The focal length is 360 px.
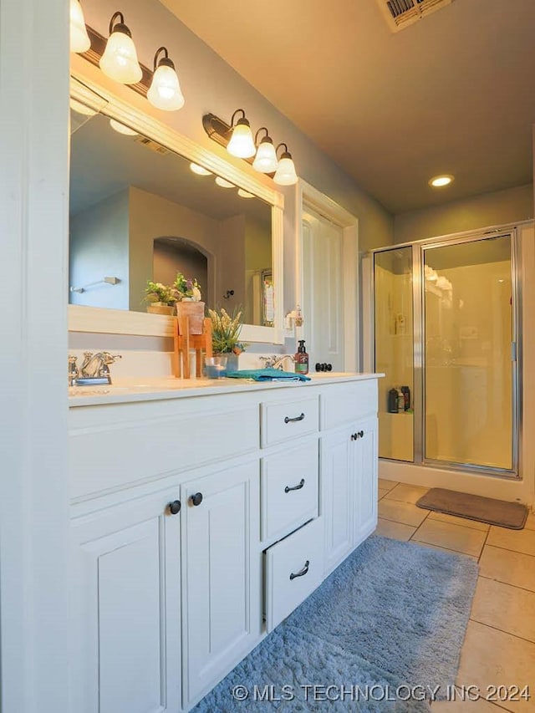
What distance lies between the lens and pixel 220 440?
102cm

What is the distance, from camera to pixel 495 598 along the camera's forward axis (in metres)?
1.49

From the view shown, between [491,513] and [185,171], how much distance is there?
8.68 feet

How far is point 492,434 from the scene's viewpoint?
120 inches

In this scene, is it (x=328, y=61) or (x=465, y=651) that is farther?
(x=328, y=61)

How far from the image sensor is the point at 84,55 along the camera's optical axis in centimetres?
120

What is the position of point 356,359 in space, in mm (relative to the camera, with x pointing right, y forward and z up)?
(757, 3098, -28)

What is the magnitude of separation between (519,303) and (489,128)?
119cm

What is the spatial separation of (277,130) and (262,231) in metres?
0.66

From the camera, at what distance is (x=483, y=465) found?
281cm

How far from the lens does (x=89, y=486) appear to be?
28.4 inches

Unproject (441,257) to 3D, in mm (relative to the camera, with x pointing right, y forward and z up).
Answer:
(1558, 3254, 889)

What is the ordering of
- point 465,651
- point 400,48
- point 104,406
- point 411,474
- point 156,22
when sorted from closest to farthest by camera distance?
point 104,406
point 465,651
point 156,22
point 400,48
point 411,474

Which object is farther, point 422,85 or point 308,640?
point 422,85

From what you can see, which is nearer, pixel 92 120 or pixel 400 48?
pixel 92 120

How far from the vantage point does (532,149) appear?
2461 mm

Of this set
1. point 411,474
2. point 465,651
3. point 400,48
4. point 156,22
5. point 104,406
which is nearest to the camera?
point 104,406

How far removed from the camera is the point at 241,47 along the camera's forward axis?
5.57ft

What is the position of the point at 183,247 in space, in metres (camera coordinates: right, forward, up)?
(-0.36, 1.57, 0.47)

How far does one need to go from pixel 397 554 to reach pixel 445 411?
189cm

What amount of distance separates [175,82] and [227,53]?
544 mm

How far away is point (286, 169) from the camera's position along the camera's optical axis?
2000 mm

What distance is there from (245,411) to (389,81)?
196cm
